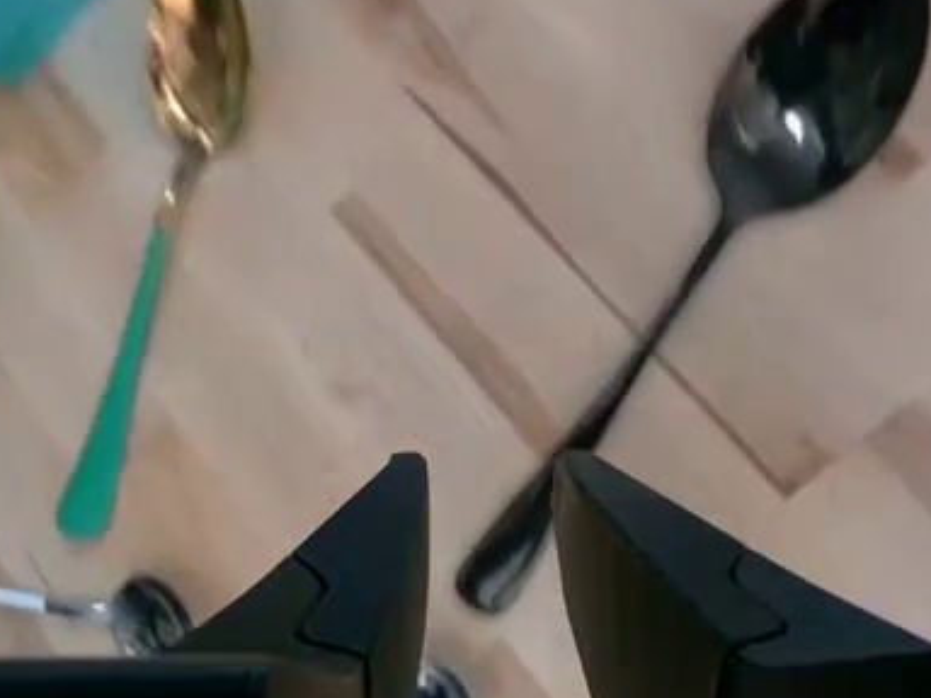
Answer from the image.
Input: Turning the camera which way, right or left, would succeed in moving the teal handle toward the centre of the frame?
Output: left
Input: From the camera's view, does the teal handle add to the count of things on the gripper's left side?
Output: yes
